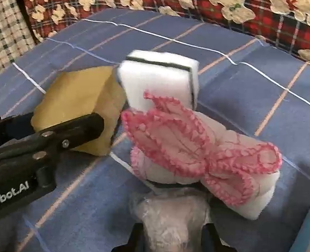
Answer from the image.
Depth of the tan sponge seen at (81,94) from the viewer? around 15.3 cm
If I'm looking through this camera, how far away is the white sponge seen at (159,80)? around 14.0 cm
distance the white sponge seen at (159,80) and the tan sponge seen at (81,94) around 6.0 cm
